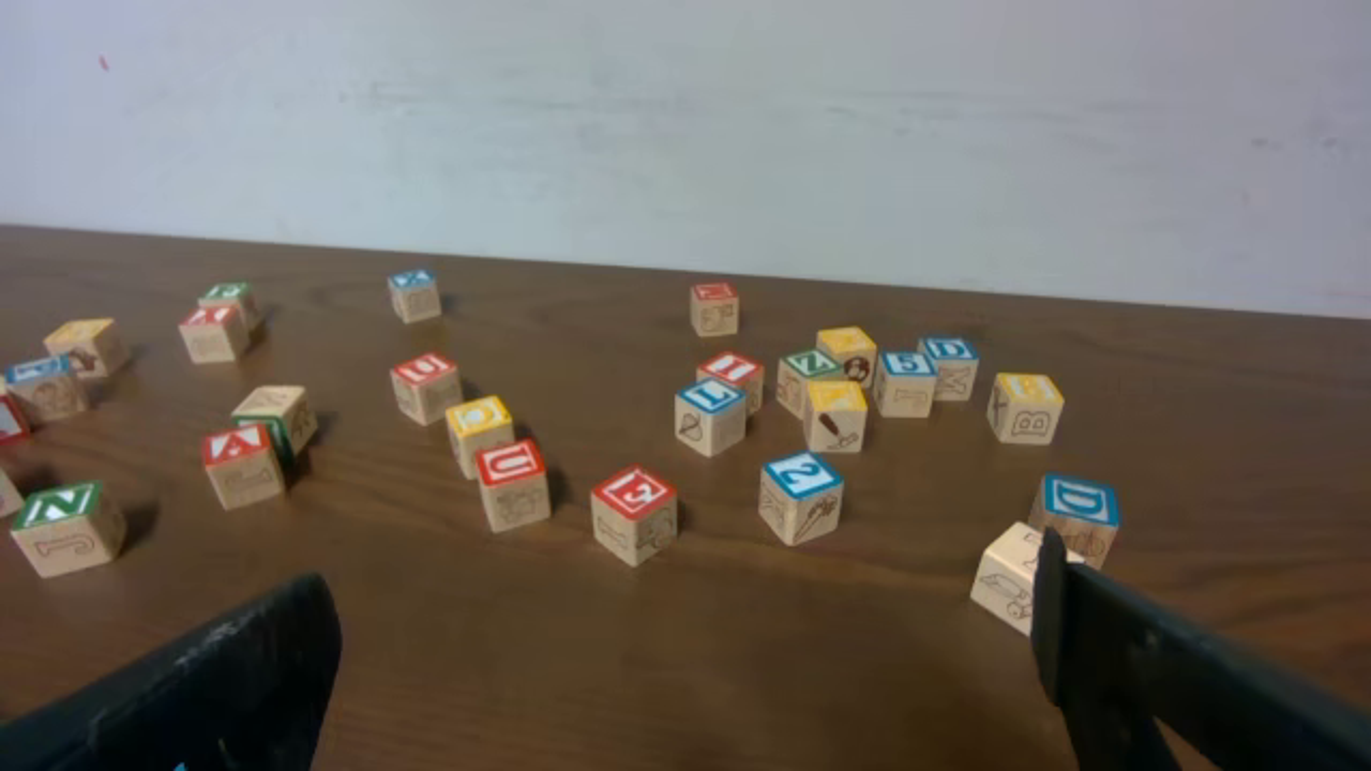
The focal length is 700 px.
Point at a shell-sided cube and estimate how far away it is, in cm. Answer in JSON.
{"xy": [69, 527], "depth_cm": 31.2}
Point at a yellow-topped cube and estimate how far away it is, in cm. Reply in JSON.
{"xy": [1025, 397], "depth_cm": 39.8}
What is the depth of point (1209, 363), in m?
0.488
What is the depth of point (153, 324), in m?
0.541
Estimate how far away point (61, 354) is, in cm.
45.5
